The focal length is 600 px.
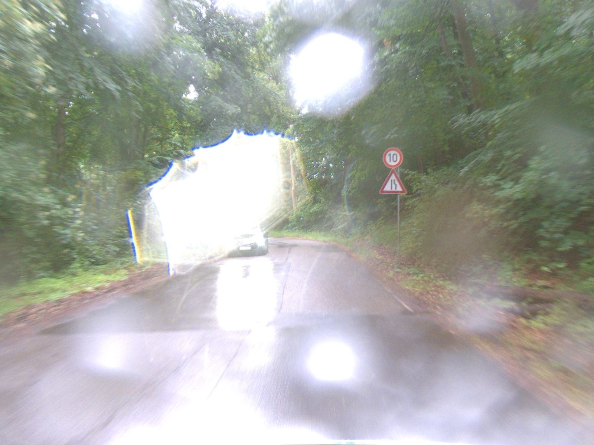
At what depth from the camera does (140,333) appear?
8278 millimetres

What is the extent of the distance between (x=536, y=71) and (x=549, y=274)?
4605 millimetres

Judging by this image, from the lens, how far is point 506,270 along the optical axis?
13908mm

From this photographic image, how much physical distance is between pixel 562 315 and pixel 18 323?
8.88 metres

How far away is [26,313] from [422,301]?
22.6ft

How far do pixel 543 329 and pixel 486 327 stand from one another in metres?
1.42

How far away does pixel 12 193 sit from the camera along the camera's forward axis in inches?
537

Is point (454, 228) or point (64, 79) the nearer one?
point (64, 79)

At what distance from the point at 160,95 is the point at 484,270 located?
22987 millimetres

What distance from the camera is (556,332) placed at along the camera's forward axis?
8.96 metres

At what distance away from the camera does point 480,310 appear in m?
10.3

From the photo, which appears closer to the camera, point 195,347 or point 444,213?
point 195,347

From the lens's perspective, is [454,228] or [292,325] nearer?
[292,325]

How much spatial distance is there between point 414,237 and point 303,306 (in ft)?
50.8

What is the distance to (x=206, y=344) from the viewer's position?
7.51 metres

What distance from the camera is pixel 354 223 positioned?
52.5 metres

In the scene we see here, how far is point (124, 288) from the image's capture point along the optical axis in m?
14.3

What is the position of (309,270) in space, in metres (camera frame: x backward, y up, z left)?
(-17.96, -1.38, -0.39)

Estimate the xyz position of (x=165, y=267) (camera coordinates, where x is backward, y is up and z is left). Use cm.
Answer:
(-2059, -146, 447)

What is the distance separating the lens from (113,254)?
20.1m

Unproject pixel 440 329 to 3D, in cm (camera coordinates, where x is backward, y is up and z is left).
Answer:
(-835, -143, -202)

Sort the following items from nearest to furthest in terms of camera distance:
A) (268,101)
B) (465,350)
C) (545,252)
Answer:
1. (465,350)
2. (545,252)
3. (268,101)

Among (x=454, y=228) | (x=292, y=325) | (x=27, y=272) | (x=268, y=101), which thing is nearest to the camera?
(x=292, y=325)
